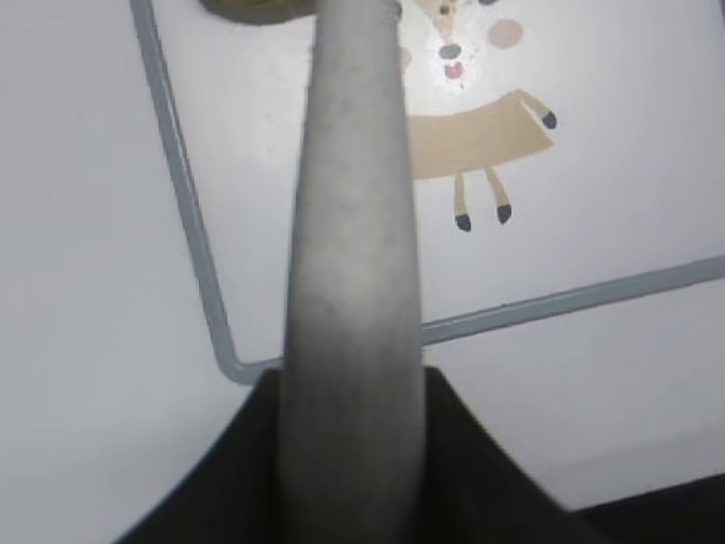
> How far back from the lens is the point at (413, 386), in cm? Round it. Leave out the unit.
8
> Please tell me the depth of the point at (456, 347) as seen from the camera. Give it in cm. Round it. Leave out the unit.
29
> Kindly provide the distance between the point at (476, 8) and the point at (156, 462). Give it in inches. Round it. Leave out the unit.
9
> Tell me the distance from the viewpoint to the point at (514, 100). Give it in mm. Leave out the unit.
279
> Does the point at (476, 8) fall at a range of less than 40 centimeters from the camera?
yes
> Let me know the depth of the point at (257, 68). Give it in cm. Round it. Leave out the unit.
28
